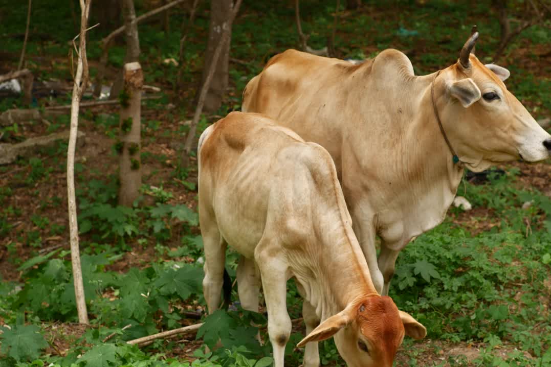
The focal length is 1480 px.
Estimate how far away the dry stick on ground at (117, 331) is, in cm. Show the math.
Edge pixels: (102, 339), (132, 325)
True size ≈ 24.5 cm
Size in pixels = √((132 - 102)² + (339 - 325)²) = 33 px
Depth = focal length · true size / size in pixels = 1480 · 24.5 / 33 = 1098.8 cm
